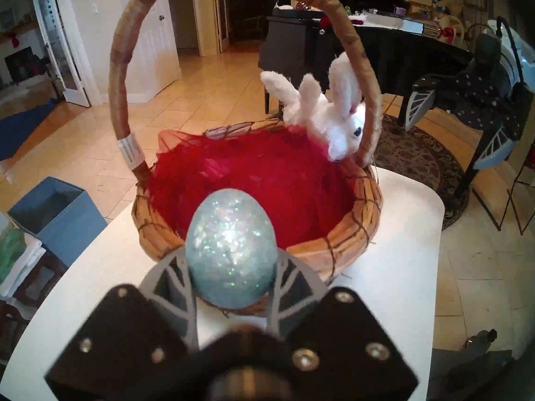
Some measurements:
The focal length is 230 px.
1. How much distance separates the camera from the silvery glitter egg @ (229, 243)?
8.8 centimetres from the camera.
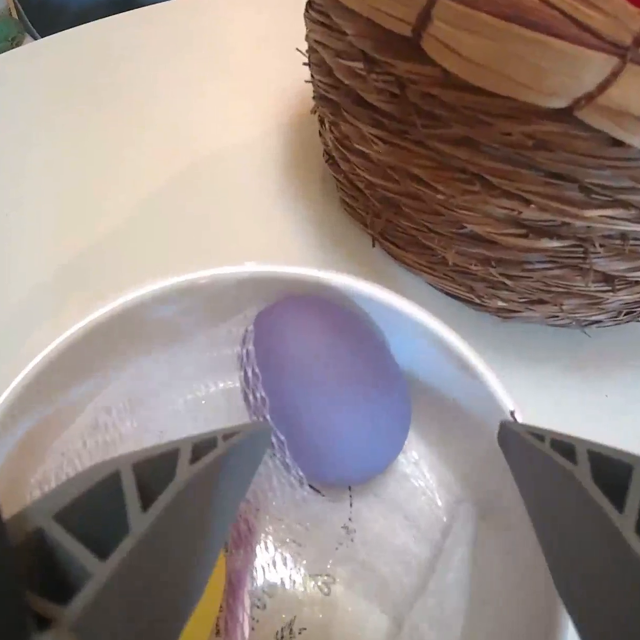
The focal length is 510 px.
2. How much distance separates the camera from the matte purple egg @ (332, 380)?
12.4 centimetres from the camera.
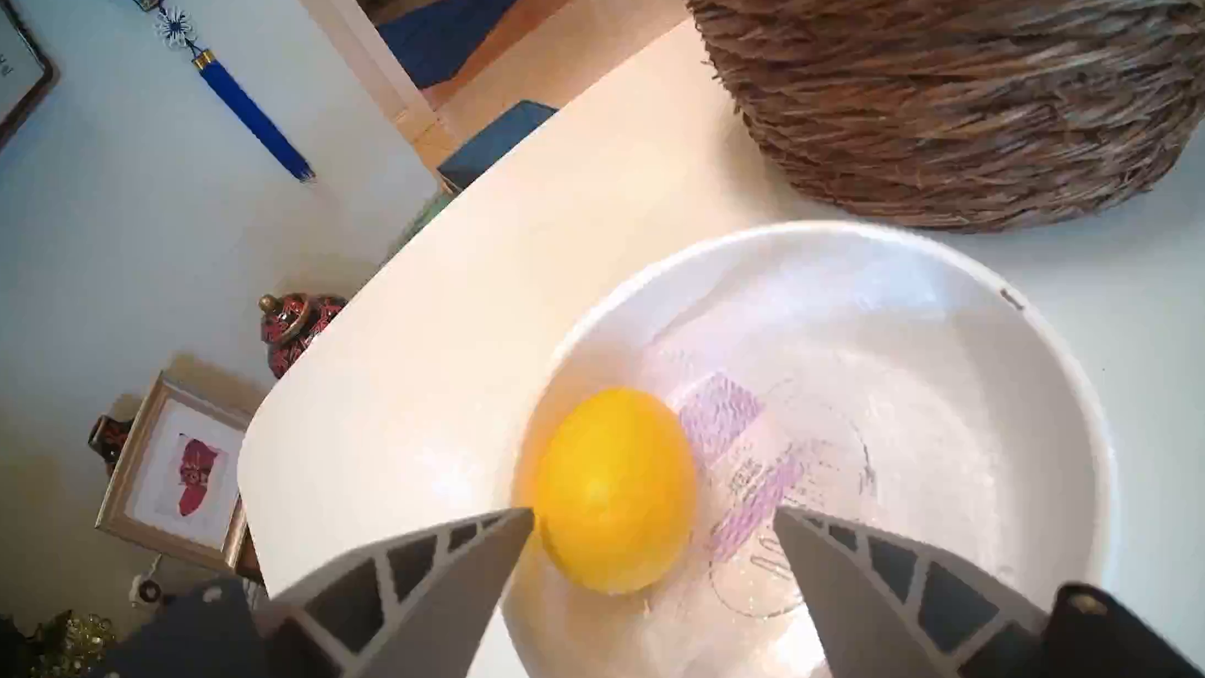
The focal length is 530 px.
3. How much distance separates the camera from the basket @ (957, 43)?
12.5 centimetres from the camera.
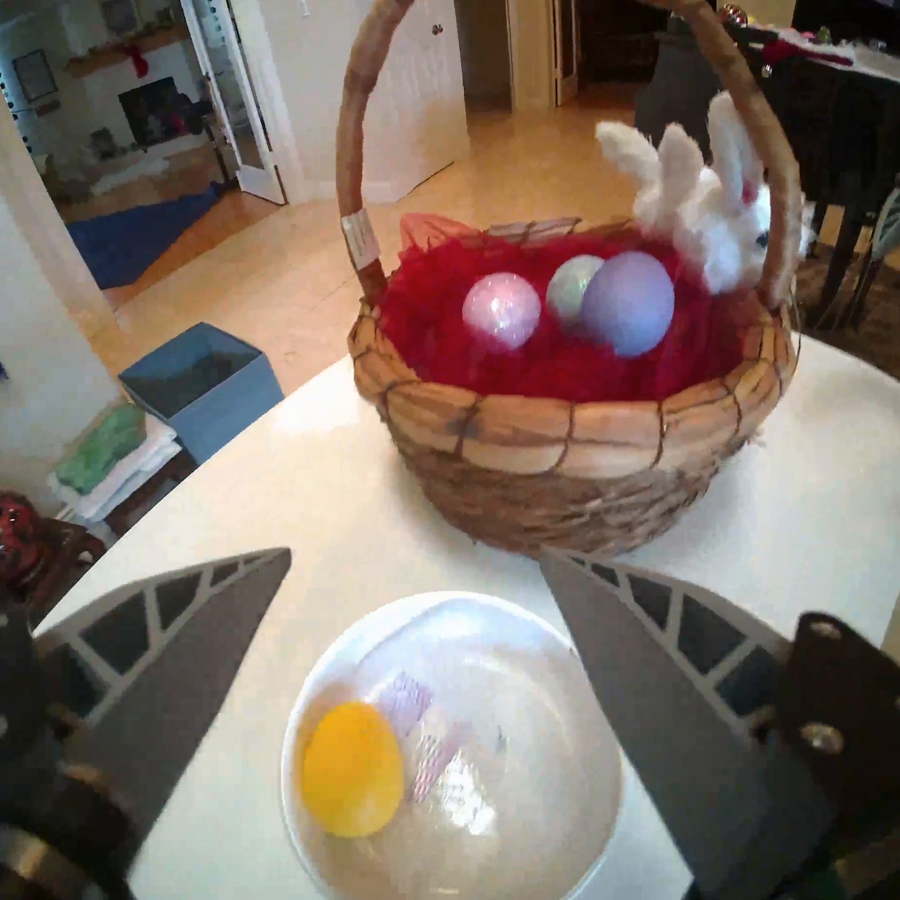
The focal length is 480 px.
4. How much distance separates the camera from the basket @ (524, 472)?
19.9 centimetres from the camera.
